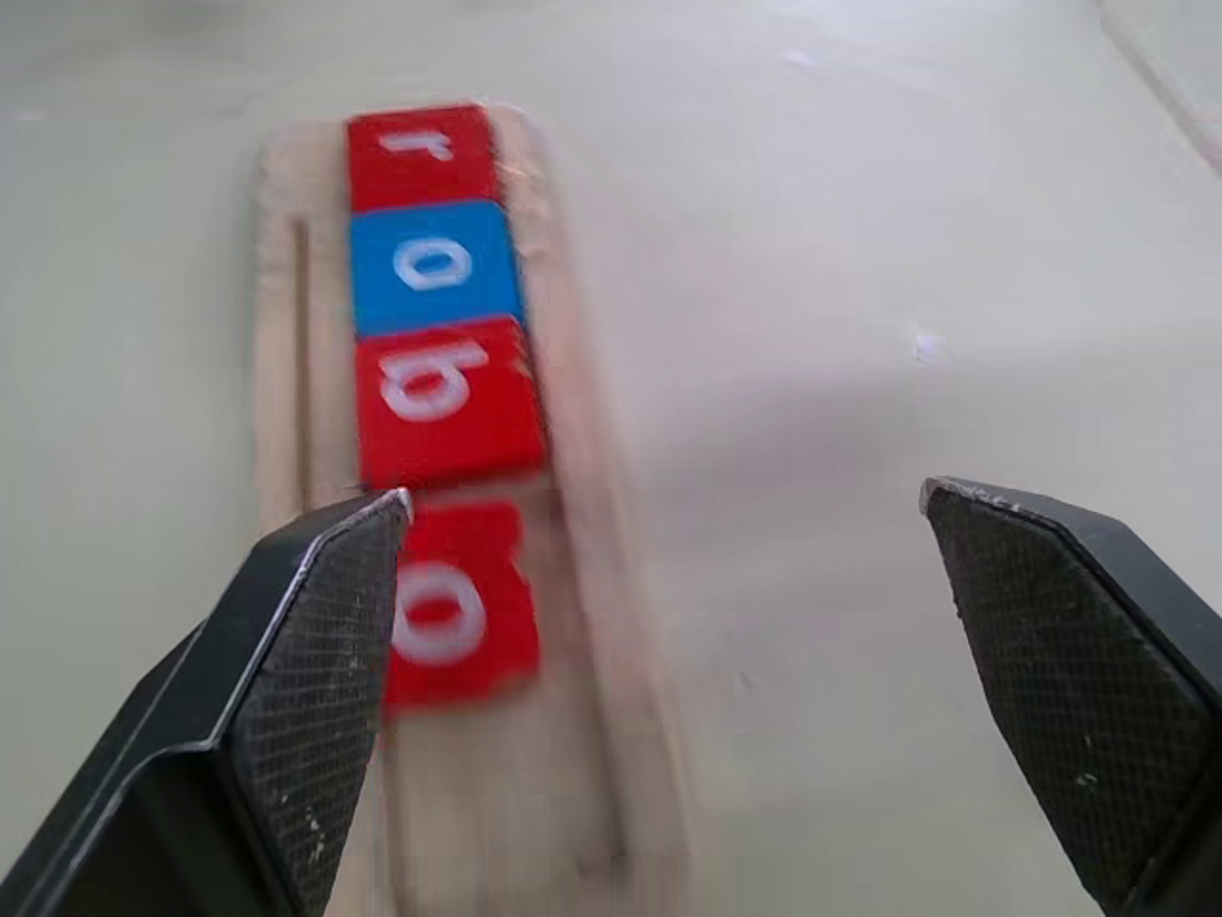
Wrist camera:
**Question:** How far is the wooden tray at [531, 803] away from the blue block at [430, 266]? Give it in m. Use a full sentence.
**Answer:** distance from the wooden tray at [531, 803] to the blue block at [430, 266] is roughly 0.095 m

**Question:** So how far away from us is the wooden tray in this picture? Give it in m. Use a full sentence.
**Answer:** The distance between the lens and the wooden tray is 0.108 m.

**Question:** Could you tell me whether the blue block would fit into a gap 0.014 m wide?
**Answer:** Nope.

